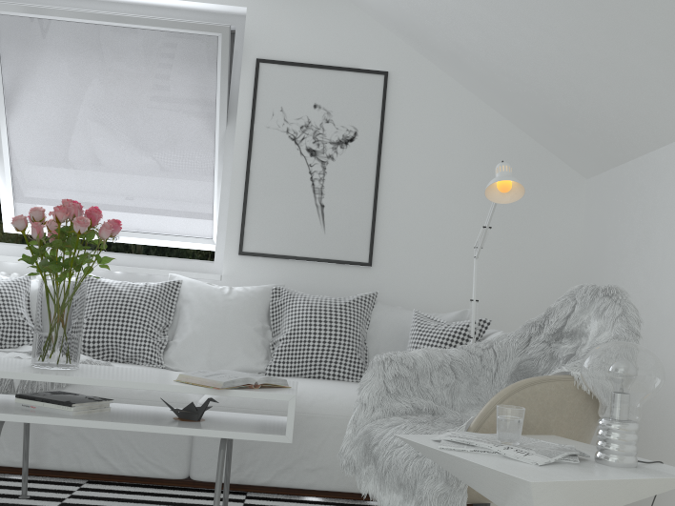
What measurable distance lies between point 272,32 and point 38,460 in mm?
2525

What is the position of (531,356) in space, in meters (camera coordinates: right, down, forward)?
(0.67, 0.36, 2.88)

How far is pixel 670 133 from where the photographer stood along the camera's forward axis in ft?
11.5

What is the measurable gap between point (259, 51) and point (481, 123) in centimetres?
128

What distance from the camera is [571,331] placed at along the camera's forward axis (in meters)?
2.81

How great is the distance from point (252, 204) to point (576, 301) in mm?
2164

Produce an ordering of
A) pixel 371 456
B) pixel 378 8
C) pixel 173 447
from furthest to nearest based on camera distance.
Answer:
pixel 378 8 > pixel 173 447 > pixel 371 456

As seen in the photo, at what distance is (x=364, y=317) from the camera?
4.11 metres

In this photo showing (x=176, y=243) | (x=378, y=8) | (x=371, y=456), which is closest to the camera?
(x=371, y=456)

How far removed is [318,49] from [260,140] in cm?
60

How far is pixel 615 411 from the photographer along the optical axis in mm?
1865

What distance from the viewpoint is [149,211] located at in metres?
5.01

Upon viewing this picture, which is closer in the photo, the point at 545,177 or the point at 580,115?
the point at 580,115

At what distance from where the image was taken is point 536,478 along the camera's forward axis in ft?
5.38

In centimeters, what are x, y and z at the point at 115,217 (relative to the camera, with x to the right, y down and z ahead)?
(-131, -21, 503)

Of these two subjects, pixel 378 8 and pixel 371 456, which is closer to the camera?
pixel 371 456

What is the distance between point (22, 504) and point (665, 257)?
107 inches

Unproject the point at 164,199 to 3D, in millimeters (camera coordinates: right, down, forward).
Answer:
(-1013, -312, 4978)

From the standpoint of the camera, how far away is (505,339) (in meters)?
2.98

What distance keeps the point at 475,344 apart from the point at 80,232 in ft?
4.62

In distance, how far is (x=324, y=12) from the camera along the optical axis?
4.66 m

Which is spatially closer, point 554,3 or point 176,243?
point 554,3

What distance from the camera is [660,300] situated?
11.6ft
